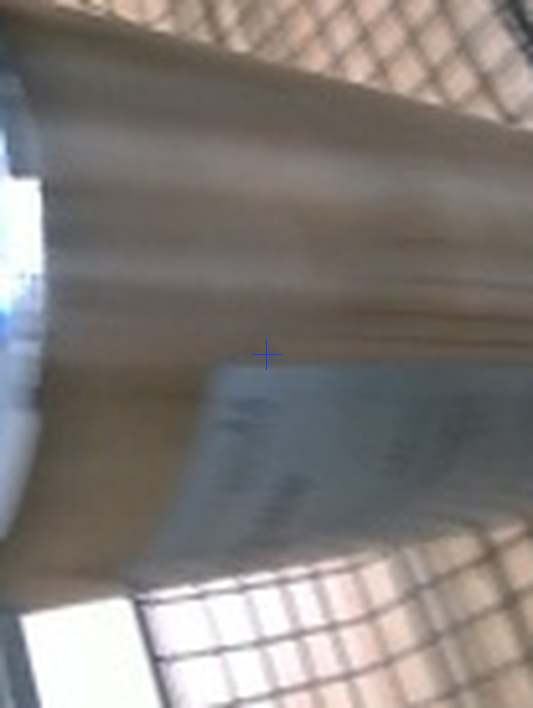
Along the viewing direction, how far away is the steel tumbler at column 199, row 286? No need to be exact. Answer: ~14 cm
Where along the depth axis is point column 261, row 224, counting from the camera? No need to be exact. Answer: ~15 cm
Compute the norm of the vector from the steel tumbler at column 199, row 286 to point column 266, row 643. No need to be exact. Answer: ~22 cm
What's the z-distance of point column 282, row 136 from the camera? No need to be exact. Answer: ~16 cm
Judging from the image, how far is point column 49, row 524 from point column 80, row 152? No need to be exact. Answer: ~4 cm
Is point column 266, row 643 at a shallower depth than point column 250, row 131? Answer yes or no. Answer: no
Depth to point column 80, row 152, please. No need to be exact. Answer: ~13 cm
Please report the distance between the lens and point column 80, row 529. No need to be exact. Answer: ~14 cm
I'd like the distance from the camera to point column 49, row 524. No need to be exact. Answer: ~14 cm
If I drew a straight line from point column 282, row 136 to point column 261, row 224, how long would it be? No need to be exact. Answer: ~2 cm
